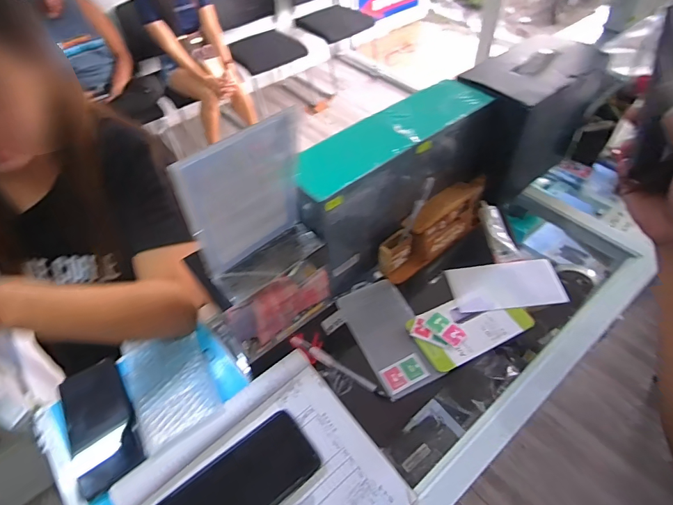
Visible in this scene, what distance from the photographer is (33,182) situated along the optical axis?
0.564 metres

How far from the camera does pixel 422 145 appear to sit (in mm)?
532

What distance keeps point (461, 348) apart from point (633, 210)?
0.823ft

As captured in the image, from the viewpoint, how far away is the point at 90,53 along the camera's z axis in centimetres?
203.1

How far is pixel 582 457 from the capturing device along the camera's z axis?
133.7 cm

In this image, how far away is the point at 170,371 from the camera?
533mm

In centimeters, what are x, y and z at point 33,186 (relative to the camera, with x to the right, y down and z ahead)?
(-42.3, -9.2, 56.6)

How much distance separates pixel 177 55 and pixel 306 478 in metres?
2.248

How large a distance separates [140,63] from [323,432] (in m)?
2.574

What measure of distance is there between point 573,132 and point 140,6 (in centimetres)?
221.6

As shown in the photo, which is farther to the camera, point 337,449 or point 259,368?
point 259,368

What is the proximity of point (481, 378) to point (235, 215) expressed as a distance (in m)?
0.535

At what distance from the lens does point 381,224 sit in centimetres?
60.2

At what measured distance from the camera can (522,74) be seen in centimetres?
61.4

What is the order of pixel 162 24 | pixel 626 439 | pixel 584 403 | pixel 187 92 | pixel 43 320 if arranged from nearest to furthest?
pixel 43 320, pixel 626 439, pixel 584 403, pixel 162 24, pixel 187 92

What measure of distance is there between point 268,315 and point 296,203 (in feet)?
0.486

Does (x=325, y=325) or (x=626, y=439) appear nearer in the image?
(x=325, y=325)

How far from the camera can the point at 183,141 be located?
2503 mm

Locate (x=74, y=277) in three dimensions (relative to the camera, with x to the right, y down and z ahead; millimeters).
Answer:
(-404, 39, 625)

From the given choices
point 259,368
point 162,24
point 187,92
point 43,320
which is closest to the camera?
point 43,320

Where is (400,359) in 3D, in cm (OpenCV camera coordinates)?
(8.5, 14.1, 53.6)

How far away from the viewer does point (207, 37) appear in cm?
217.5

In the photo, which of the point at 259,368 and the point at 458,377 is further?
the point at 458,377
